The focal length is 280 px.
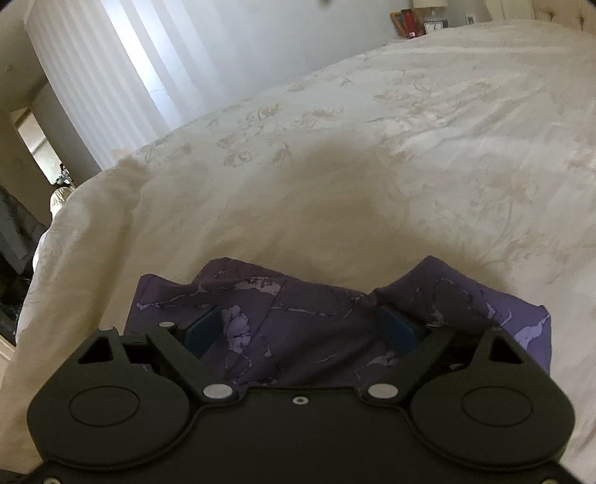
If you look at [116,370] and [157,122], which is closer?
[116,370]

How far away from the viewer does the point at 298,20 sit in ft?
3.76

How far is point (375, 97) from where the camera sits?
43.3 centimetres

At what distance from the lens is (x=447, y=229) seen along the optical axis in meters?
0.20

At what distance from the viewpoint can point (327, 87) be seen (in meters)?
0.55

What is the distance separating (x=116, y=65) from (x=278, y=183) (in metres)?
1.51

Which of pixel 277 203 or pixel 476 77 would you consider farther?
pixel 476 77

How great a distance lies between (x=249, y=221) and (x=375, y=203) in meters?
0.13

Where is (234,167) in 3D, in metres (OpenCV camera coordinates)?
(-0.096, -0.112, 0.405)

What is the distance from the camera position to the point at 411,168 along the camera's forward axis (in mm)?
265

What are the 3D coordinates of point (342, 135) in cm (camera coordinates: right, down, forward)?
(6.0, -14.6, 36.3)

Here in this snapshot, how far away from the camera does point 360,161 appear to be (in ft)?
0.99

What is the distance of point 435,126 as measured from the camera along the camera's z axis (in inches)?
12.24

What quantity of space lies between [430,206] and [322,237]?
0.10 meters

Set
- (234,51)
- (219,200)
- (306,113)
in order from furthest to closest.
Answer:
(234,51), (306,113), (219,200)

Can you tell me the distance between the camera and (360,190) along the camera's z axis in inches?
10.42

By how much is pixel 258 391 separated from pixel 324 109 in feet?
1.58

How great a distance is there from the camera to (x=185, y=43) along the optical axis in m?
1.05

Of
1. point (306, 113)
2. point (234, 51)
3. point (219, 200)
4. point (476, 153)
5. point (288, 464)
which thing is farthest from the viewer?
point (234, 51)

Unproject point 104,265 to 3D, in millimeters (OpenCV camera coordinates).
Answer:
(-278, 31, 331)

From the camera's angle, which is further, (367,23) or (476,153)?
(367,23)

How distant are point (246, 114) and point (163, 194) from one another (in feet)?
0.89

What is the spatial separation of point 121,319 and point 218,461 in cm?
28.7
